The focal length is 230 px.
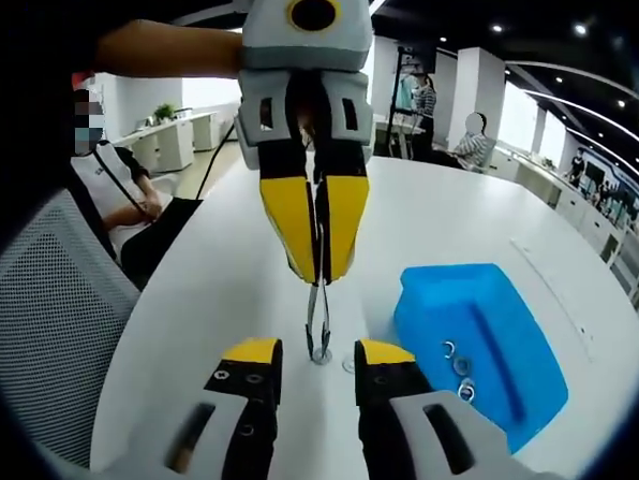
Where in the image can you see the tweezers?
(317, 310)

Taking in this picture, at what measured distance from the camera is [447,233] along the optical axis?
0.327 meters

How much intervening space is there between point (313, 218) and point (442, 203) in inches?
16.60

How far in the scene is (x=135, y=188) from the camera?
640 millimetres

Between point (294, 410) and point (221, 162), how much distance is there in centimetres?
338.7

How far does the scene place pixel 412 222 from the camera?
34.4 cm

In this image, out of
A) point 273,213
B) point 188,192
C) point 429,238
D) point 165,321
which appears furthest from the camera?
point 188,192

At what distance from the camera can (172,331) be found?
163 mm

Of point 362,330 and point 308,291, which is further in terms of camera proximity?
point 308,291

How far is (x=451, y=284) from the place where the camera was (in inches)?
7.40

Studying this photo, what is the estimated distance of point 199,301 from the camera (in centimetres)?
19.6

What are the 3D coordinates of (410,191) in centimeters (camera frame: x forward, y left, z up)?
(45.4, -19.5, 10.4)

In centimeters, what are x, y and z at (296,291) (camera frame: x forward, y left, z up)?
(22.0, 2.3, -5.1)

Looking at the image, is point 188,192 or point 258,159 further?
point 188,192

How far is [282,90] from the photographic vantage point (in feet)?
0.354

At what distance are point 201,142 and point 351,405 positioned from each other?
14.015 ft

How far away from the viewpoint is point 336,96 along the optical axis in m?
0.113

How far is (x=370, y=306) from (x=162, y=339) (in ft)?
0.656
